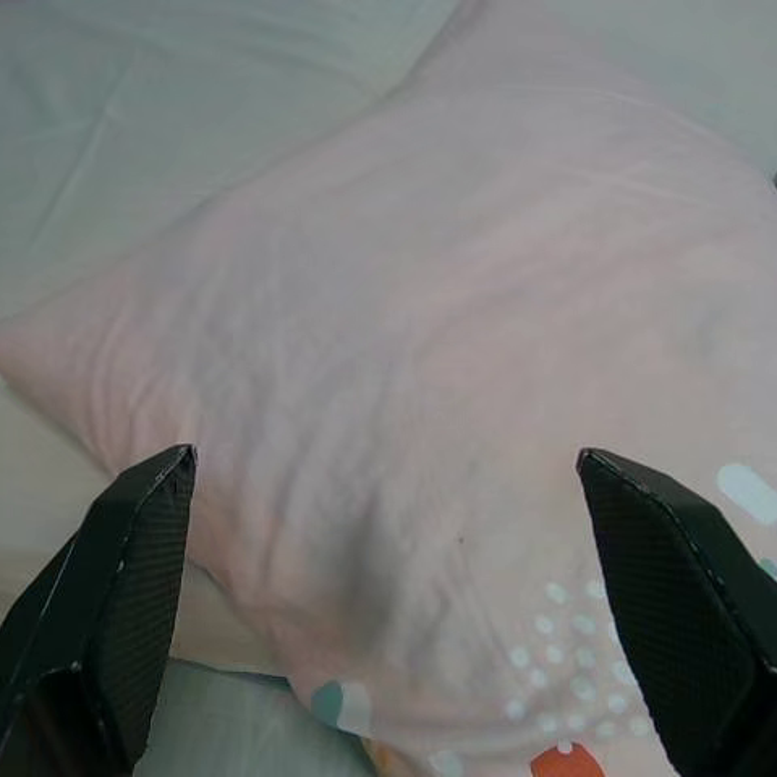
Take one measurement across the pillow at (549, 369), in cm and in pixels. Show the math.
Actual size ≈ 31.3 cm
Edges: (266, 635), (760, 173)
Size in pixels = √((760 - 266)² + (635 - 173)²) = 676 px
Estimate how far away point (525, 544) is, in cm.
22.9
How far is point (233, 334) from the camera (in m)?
0.27
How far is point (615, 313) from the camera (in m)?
0.26
